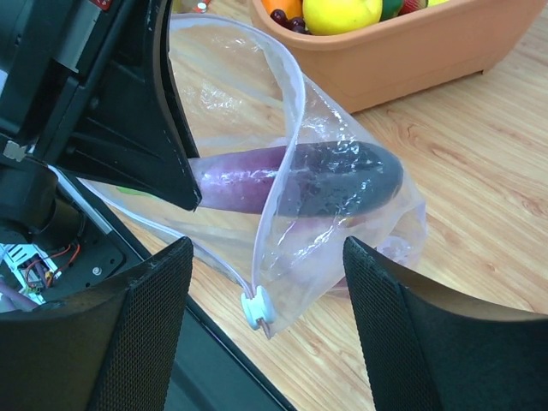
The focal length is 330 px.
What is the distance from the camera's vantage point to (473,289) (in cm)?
36.9

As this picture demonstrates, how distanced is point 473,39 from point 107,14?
42.4 centimetres

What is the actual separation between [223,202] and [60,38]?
0.357 feet

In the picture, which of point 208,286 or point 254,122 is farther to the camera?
point 254,122

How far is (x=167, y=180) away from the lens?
18.2 centimetres

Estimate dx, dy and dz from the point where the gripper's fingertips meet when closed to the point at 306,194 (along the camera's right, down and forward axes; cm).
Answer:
(2.1, -2.5, 3.3)

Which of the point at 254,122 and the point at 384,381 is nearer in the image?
the point at 384,381

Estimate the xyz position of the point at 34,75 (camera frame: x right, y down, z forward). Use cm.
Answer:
(-9.0, -4.9, 12.5)

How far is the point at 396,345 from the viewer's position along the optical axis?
0.299 ft

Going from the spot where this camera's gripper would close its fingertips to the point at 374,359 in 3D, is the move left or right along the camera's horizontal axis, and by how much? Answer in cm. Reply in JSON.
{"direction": "right", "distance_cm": 3.6}

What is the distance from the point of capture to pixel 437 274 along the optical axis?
14.98 inches

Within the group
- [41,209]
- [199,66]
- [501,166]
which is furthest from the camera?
[199,66]

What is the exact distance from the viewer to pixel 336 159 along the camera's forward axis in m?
0.18

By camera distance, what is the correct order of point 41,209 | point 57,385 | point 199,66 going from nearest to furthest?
point 57,385, point 41,209, point 199,66

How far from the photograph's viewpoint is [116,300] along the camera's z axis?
8.0 centimetres

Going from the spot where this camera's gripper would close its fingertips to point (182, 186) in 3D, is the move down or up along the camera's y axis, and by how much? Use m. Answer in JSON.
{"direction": "up", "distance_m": 0.030}

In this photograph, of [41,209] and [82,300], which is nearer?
[82,300]

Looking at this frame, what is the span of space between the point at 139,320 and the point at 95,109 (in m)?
0.10

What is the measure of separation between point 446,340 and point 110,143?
155 millimetres

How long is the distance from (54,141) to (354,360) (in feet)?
1.12

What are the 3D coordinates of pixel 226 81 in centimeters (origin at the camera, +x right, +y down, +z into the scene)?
(-7.2, -20.1, 54.3)

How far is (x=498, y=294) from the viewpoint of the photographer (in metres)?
0.36

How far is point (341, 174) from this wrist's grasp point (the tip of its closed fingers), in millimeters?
65

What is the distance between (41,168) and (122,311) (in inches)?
13.96

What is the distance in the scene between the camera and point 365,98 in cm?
43.1

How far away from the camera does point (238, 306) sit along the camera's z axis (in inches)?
15.43

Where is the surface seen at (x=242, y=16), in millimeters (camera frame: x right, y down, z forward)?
(-50, -344, 603)
